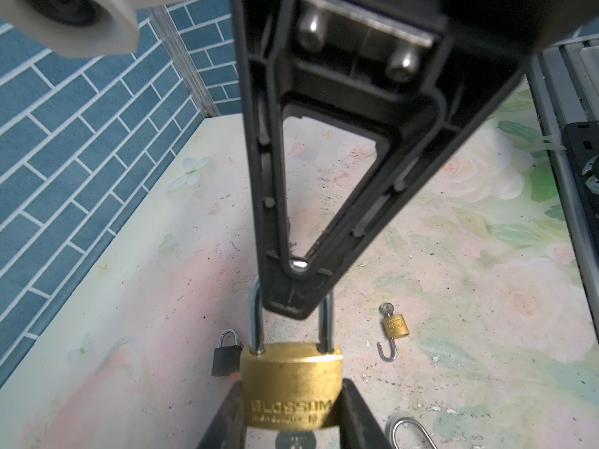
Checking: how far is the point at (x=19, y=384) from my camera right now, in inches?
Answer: Depth: 13.9 in.
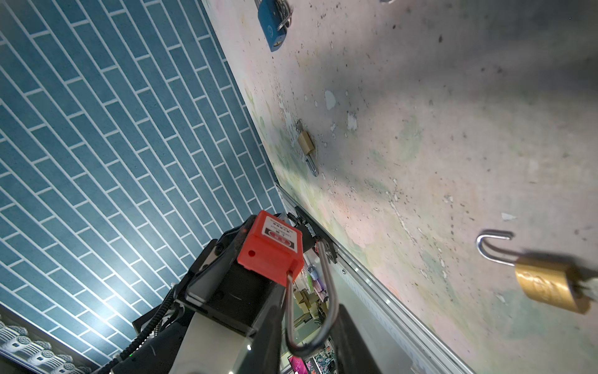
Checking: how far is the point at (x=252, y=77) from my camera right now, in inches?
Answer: Depth: 16.8 in.
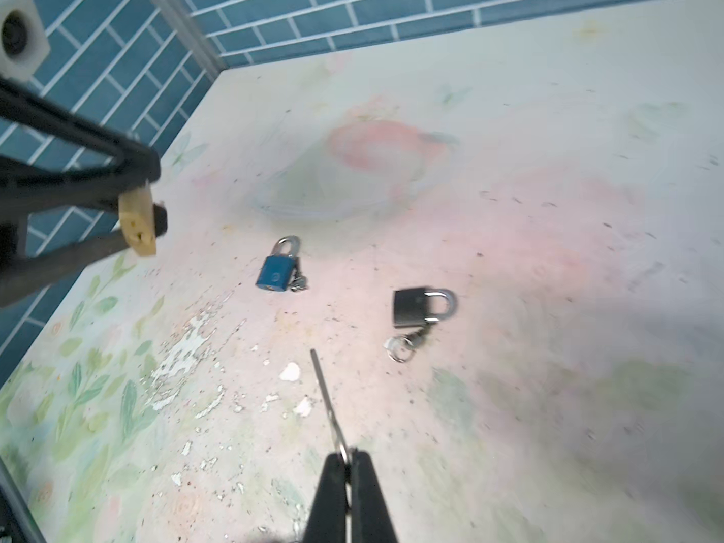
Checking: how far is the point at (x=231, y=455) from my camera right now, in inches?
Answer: Depth: 12.0 in.
